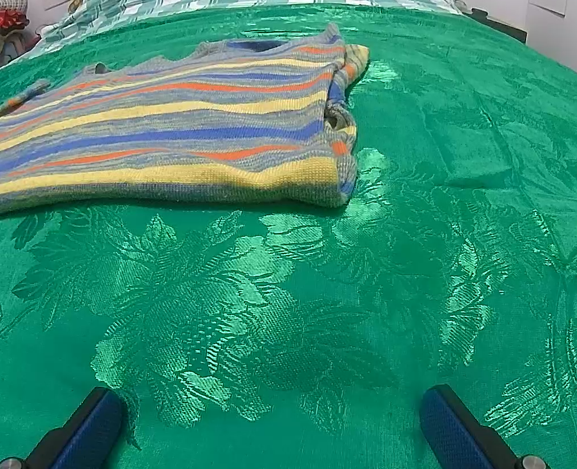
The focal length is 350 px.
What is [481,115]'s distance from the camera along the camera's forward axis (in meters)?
0.236

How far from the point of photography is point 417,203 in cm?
16.3

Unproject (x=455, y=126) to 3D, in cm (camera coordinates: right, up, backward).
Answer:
(11.4, 7.8, -21.7)

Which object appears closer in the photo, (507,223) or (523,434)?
(523,434)

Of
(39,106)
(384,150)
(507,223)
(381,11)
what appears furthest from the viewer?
(381,11)

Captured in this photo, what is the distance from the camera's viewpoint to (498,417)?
9.3 cm

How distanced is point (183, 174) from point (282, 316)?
0.278 ft

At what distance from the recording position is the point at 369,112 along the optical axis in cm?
22.5

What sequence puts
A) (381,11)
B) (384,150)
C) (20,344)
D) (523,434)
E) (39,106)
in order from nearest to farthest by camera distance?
(523,434) → (20,344) → (384,150) → (39,106) → (381,11)

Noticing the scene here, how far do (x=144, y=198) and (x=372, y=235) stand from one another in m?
0.113

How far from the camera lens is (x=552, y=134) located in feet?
0.736

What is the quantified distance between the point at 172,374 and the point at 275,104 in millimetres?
164

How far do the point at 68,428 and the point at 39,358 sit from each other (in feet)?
0.185

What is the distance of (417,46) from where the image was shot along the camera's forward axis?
36.4 cm

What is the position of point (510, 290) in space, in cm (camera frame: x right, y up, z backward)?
(9.5, -2.0, -12.8)

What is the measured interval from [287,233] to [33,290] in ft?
0.407

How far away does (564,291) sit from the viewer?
0.125m

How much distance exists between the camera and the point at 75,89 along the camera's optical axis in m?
0.299

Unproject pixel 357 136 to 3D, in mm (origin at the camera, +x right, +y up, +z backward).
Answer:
(41, 59, -204)

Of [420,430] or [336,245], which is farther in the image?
[336,245]

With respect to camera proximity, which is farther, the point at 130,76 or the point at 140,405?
the point at 130,76

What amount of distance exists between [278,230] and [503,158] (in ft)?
0.514

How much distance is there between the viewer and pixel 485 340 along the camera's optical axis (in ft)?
0.376
